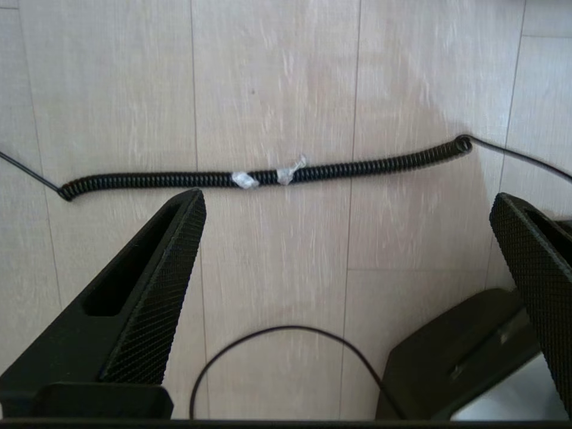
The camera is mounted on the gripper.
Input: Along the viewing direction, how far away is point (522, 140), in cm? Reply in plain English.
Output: In camera coordinates, point (522, 140) has a depth of 41.6 centimetres.
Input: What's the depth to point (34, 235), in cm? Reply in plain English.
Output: Point (34, 235) sits 47.4 centimetres from the camera.
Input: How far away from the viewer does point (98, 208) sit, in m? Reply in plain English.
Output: From where the picture was taken, point (98, 208) is about 0.460 metres away.
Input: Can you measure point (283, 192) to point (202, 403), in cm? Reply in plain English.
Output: distance from point (283, 192) to point (202, 403) is roughly 30.9 centimetres
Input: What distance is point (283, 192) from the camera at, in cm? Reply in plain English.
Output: Looking through the camera, point (283, 192) is about 44.2 centimetres away.
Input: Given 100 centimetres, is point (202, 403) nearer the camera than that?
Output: Yep.
